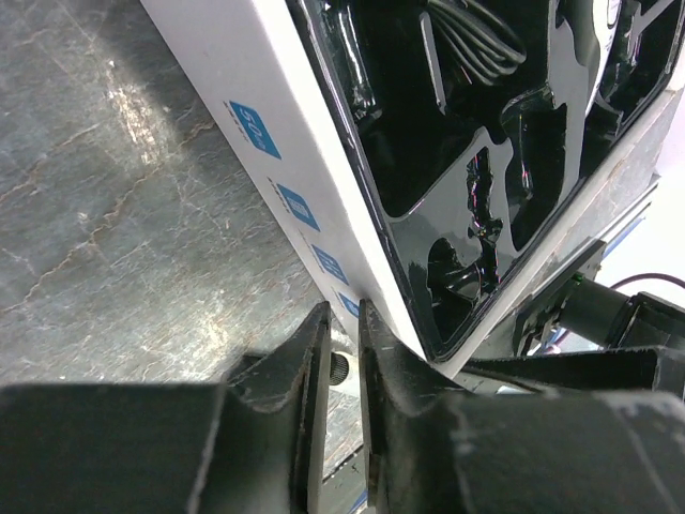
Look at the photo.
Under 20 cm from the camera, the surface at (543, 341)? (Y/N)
N

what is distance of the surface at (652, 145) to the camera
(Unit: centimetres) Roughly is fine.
~52 cm

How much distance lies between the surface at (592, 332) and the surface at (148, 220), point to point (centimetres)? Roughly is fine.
~46 cm

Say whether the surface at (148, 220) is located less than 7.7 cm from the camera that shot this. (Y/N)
N

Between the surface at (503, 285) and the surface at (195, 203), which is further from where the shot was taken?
the surface at (503, 285)

